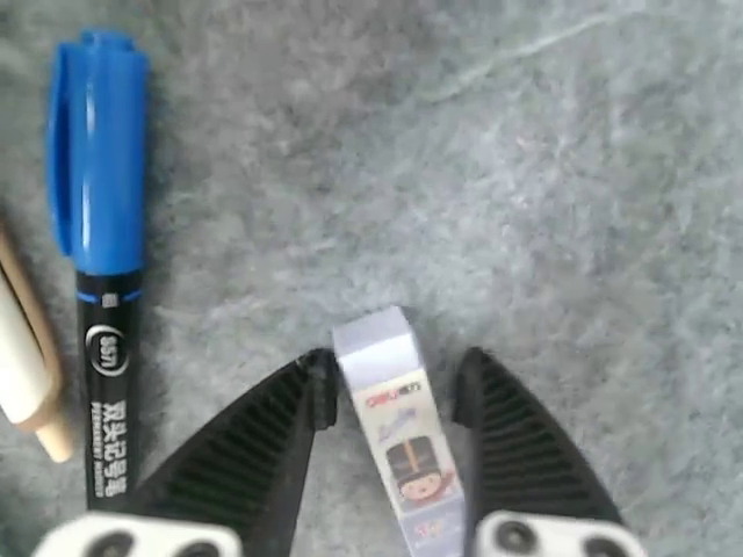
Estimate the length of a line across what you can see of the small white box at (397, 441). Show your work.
Actual size ≈ 1.6 cm
Edges: (371, 451), (440, 426)
Size in the image = √((440 − 371)² + (451 − 426)²) = 73 px
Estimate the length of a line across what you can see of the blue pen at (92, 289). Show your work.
Actual size ≈ 9.8 cm
Edges: (87, 504), (99, 31)
Size in the image = √((99 − 87)² + (504 − 31)²) = 473 px
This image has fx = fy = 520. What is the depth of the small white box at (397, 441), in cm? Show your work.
Distance = focal length × actual size ÷ size in the image = 520 × 1.6 ÷ 73 = 11.4 cm
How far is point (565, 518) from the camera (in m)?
0.08
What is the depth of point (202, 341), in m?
0.11
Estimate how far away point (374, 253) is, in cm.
11.0
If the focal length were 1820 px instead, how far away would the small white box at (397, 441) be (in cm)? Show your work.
Distance = focal length × actual size ÷ size in the image = 1820 × 1.6 ÷ 73 = 39.9 cm
